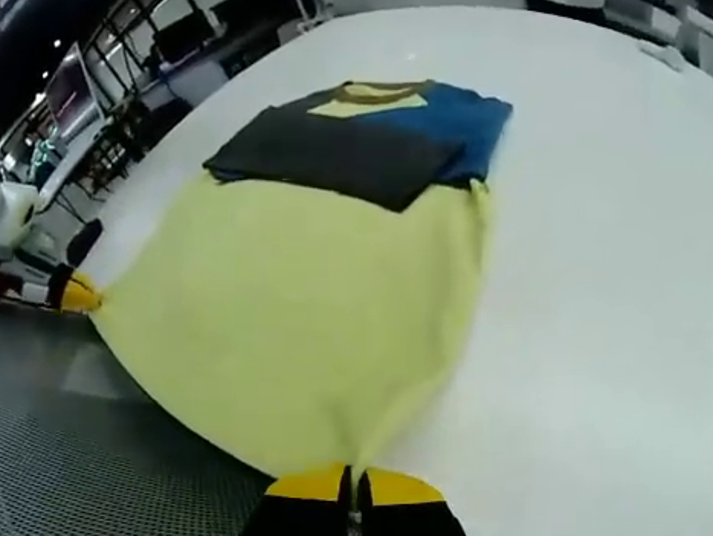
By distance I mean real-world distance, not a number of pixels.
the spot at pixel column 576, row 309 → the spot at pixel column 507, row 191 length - 0.105 metres
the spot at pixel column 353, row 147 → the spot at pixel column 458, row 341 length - 0.217 metres
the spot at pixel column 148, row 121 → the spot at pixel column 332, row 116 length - 2.611 metres
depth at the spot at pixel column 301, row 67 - 0.571 metres
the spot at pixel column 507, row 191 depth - 0.224 metres
